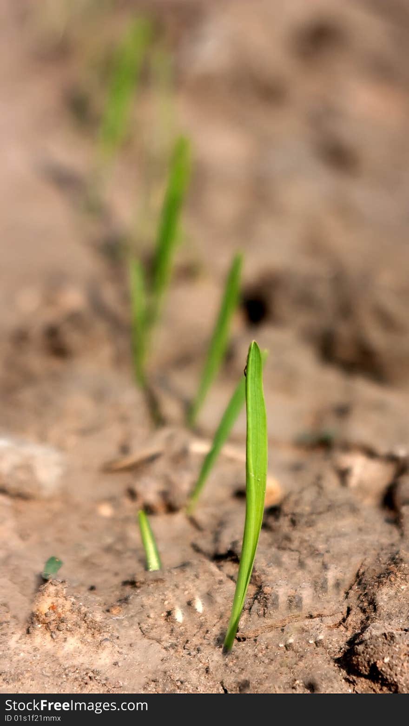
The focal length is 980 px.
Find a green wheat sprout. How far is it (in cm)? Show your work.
Position in the image: (252, 483)
Opposite edges: (230, 648), (256, 343)
Apparent size = √((256 − 230)² + (648 − 343)²) = 306 px
Physical size ≈ 6.2 cm
Distance from the camera = focal length × physical size / apparent size = 980 × 6.2 / 306 = 19.9 cm
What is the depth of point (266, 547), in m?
0.222
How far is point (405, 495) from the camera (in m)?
0.233
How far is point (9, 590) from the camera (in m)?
0.210
